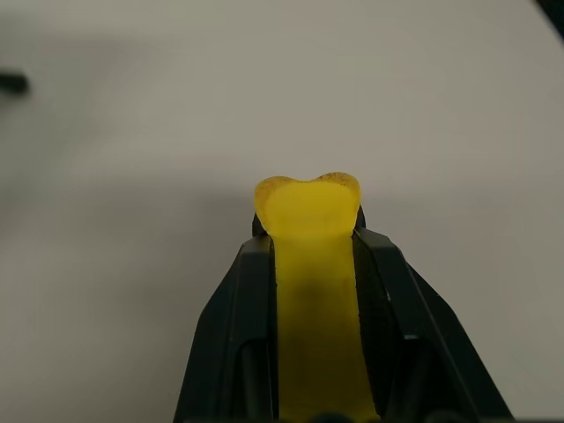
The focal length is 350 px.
the point at (397,271) camera depth	7.2 centimeters
camera depth of the point at (411,273)	7.2 centimeters
the point at (196,360) to the point at (448,310) dist	4.8 centimeters
the point at (448,310) range from camera	6.6 centimeters
depth of the point at (345,285)	8.6 centimeters
the point at (342,362) observed depth	7.8 centimeters
the point at (345,285) distance from the point at (305,242)	1.6 centimeters
measured distance the point at (397,271) to the point at (411,273)	0.3 centimeters
